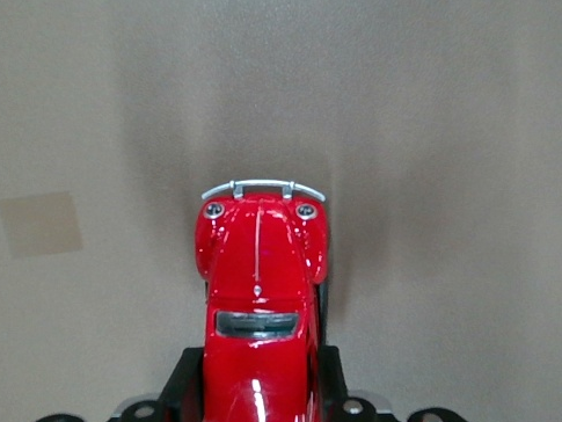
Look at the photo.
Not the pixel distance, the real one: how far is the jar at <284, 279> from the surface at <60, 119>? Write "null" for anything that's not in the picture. null
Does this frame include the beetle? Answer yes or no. Yes
